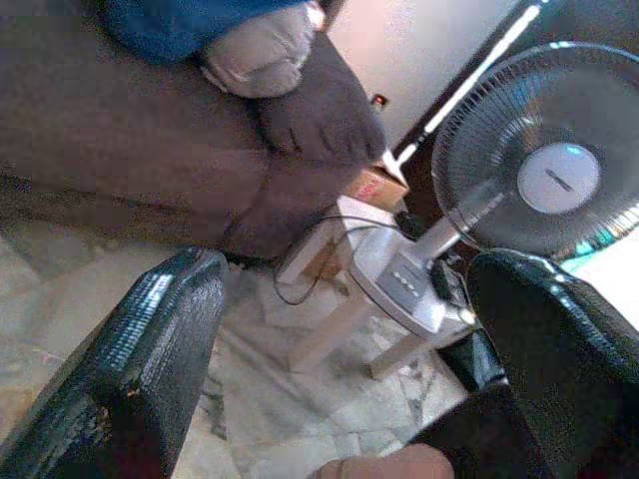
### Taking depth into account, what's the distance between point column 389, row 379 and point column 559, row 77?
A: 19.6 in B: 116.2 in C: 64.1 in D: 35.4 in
D

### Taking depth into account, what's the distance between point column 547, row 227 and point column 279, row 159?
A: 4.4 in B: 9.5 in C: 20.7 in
C

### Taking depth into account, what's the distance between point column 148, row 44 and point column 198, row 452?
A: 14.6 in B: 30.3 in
B

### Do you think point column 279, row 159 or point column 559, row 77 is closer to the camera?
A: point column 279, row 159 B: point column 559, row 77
B

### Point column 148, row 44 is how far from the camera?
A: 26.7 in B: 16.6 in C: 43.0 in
A

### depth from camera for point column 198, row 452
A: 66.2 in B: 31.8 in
B

